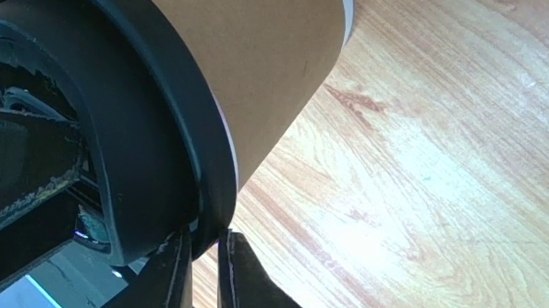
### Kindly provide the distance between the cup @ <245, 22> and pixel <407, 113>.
8.4 cm

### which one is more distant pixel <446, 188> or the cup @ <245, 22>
Pixel <446, 188>

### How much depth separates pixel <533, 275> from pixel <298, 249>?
6.3 cm

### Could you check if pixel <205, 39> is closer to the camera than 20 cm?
Yes

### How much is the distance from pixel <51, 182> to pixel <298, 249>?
18.0 cm

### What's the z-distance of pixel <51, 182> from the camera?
11.6 cm

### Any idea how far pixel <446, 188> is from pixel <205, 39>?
12.0 cm

